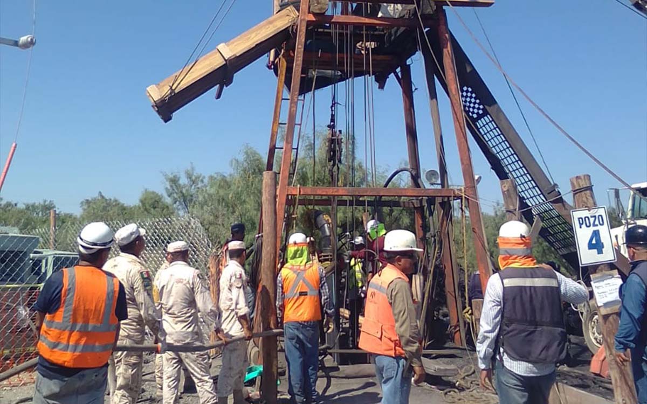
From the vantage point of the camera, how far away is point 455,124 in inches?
332

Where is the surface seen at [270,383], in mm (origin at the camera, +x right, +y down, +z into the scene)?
(-629, 2147, 6566)

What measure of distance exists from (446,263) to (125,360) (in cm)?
549

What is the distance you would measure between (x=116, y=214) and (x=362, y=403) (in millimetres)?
31848

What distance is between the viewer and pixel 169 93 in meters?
8.04

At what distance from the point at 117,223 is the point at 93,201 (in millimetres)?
37826

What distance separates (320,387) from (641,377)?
4.26 m

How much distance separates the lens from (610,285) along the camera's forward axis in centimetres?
487

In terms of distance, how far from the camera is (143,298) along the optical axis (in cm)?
519

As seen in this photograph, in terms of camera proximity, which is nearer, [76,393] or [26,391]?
[76,393]

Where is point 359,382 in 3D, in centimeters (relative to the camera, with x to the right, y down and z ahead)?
(50, 252, 777)

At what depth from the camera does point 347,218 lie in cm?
978

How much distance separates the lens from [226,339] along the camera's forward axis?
239 inches

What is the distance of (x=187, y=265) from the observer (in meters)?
5.98

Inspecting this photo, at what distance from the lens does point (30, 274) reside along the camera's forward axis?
32.4 ft

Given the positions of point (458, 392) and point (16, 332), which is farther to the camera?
point (16, 332)

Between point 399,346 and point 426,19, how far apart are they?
6.10 meters

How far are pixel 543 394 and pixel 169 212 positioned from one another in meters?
30.6

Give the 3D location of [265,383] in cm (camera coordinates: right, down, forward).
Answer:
(-69, 215, 659)

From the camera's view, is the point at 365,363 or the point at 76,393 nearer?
the point at 76,393

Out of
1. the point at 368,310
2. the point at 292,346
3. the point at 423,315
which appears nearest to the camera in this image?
the point at 368,310

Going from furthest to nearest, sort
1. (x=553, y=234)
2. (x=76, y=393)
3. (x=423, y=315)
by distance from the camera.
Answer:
1. (x=553, y=234)
2. (x=423, y=315)
3. (x=76, y=393)

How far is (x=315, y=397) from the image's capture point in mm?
6824
